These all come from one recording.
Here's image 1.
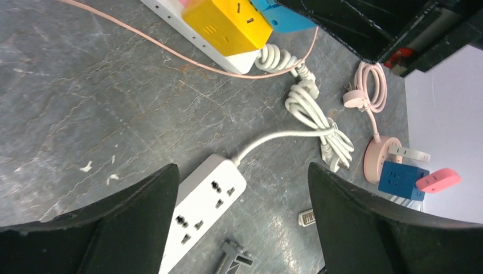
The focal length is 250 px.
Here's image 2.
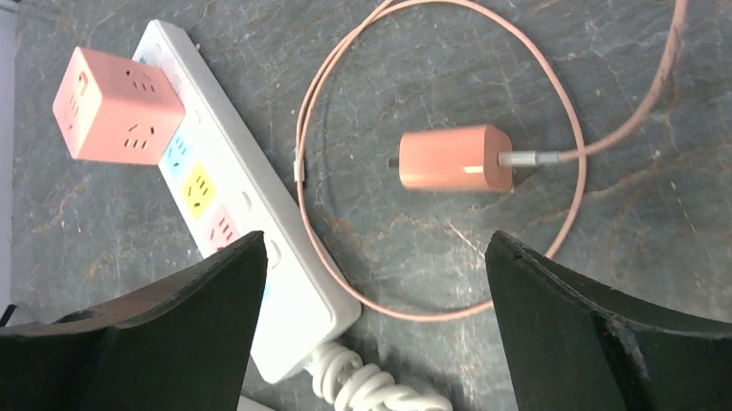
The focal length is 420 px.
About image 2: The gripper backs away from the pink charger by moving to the right.
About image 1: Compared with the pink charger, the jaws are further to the left in the image.
